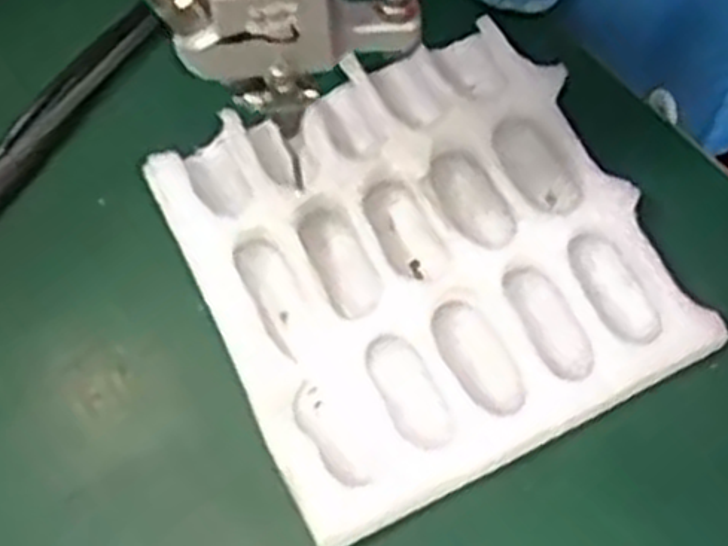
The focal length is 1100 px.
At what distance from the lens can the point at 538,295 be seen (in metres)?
0.33

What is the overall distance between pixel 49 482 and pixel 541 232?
0.525ft

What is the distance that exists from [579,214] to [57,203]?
0.553 feet

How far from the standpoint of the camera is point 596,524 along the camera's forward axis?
0.31m

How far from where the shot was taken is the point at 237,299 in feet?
1.07

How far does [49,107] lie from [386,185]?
0.11 m

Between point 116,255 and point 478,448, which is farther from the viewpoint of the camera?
point 116,255

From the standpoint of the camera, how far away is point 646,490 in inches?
12.18

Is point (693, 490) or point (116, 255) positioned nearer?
point (693, 490)

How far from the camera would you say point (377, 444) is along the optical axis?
31.1 centimetres

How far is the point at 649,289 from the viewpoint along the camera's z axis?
0.32 m

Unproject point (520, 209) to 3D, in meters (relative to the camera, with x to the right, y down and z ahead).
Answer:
(0.048, -0.019, 0.331)

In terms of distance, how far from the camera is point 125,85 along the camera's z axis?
374 mm

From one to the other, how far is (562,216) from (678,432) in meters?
0.07

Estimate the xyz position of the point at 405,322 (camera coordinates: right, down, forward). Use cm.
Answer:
(1.2, 1.4, 32.2)

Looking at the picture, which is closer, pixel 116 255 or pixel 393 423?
pixel 393 423

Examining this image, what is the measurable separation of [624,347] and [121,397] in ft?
0.48

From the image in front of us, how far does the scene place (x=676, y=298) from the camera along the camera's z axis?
0.31 meters

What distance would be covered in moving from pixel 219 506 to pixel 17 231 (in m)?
0.12

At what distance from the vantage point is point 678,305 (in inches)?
12.30

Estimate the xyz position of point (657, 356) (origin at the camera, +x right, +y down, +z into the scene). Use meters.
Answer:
(0.083, 0.024, 0.308)
